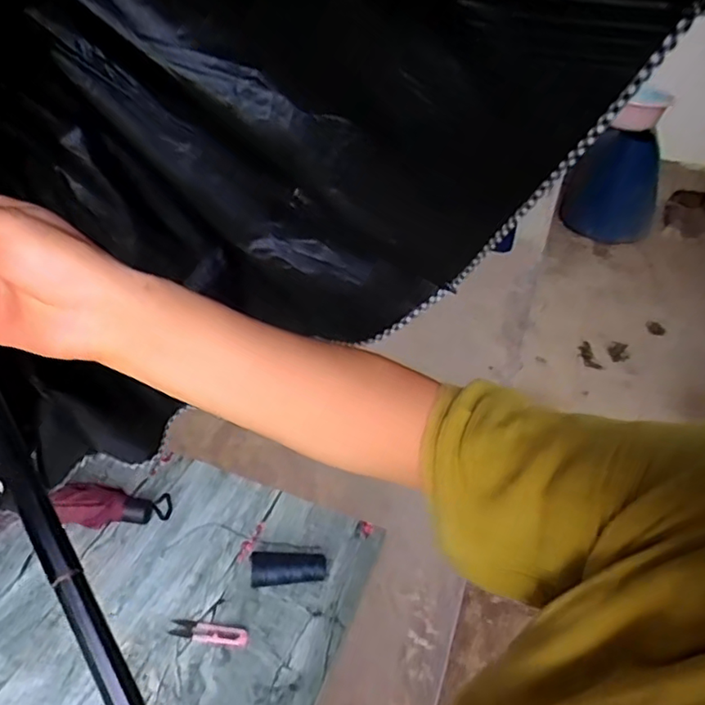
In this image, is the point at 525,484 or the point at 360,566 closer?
the point at 525,484

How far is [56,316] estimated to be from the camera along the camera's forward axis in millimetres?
293

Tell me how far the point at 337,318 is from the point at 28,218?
0.40 metres

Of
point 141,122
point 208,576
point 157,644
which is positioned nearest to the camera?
point 141,122

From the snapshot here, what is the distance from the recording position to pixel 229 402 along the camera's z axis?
0.34 meters

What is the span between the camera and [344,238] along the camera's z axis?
22.33 inches

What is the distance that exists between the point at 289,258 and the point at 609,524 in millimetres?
405

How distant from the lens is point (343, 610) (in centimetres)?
80.4

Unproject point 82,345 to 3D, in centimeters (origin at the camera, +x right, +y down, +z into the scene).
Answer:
(-13.8, -0.4, 30.0)

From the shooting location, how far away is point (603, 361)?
97.70 inches

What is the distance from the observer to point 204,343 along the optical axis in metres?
0.32

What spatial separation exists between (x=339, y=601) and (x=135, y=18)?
71.7cm

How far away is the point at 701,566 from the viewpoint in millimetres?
230

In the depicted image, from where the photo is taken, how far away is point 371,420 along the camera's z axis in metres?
0.38

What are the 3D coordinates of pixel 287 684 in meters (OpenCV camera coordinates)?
(-0.078, 0.401, 0.706)

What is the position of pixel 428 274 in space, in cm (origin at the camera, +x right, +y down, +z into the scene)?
(7.9, -8.1, 60.9)

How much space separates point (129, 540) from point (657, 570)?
77.7 cm

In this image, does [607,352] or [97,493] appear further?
[607,352]

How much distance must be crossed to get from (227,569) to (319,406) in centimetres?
56.1

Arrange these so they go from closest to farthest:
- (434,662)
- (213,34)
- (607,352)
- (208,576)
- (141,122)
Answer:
(213,34), (141,122), (208,576), (434,662), (607,352)

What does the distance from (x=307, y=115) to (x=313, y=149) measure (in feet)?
0.09

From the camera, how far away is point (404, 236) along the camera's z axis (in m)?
0.56

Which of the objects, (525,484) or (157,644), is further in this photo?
(157,644)
